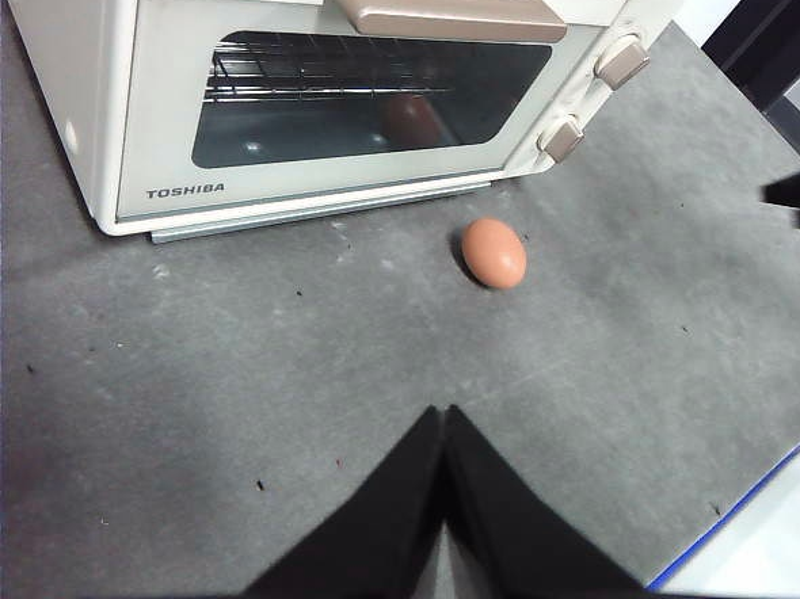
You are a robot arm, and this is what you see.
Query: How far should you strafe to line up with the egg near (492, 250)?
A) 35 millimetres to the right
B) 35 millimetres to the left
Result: A
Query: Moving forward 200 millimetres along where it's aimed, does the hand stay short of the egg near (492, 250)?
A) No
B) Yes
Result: B
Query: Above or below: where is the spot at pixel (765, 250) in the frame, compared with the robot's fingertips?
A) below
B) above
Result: B
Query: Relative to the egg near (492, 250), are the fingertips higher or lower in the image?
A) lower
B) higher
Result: A
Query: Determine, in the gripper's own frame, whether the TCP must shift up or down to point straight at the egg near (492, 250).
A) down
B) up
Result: A
